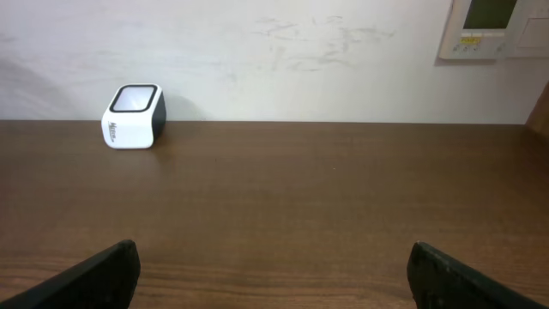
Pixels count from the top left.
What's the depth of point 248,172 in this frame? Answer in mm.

447 mm

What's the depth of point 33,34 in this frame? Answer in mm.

556 mm

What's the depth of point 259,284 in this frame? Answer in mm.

272 mm

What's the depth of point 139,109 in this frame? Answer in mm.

505 mm

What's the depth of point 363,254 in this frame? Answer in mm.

304 mm

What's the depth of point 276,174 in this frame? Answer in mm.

443 mm

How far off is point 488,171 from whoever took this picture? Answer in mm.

454 mm

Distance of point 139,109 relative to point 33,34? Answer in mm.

291 mm

